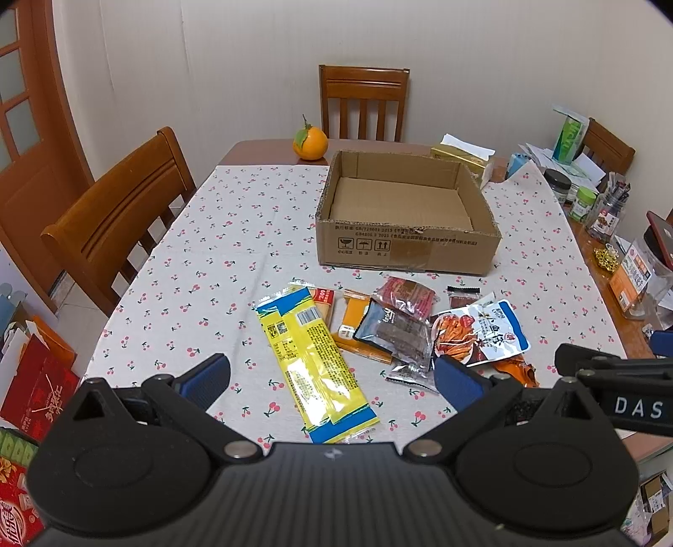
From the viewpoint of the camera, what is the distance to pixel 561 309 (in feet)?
1.266

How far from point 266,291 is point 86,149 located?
6.588 feet

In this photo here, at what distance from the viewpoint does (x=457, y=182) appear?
0.573 metres

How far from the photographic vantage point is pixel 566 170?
1.018 m

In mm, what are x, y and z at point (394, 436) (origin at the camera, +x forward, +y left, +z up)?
(281, -61, -153)

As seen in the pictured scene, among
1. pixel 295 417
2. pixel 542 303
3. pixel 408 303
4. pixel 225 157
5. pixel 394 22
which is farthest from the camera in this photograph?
pixel 394 22

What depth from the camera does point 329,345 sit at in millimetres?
326

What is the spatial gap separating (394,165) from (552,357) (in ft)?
1.447

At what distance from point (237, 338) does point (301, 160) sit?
0.485 meters

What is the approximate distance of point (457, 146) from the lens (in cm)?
63.3

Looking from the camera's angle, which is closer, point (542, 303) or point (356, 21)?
point (542, 303)

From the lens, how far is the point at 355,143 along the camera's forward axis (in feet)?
2.534

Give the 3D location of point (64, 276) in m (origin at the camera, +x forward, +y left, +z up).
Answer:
(1.461, 1.726, 0.043)

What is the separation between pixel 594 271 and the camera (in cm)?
44.5

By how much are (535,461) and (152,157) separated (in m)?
0.718

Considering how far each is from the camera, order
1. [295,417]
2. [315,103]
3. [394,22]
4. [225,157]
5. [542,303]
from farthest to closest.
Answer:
[315,103] → [394,22] → [225,157] → [542,303] → [295,417]

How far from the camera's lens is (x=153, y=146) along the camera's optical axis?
0.539 m

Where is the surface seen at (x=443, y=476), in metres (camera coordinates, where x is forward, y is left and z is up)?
(0.049, -0.021, -0.037)

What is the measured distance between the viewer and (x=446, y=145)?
635 millimetres

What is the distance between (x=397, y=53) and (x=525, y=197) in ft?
3.105

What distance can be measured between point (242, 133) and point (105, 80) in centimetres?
94.8

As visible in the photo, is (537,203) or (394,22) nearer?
(537,203)

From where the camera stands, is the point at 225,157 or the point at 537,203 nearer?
the point at 537,203
